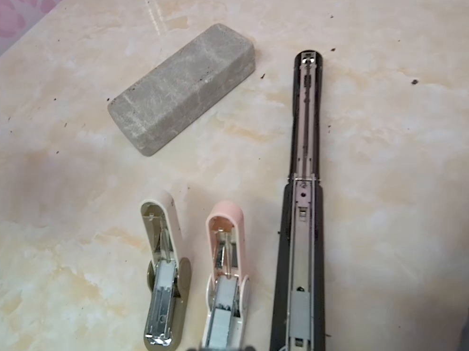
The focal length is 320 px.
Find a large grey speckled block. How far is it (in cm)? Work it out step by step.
Position in the image: (206, 69)
Edge pixels: (123, 134), (245, 38)
Size in pixels = √((245 − 123)² + (134 − 38)²) = 155 px
Actual size ≈ 15.9 cm
Distance = focal length × actual size / size in pixels = 320 × 15.9 / 155 = 32.8 cm
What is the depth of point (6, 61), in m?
0.49
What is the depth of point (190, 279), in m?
0.26
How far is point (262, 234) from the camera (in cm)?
26.3
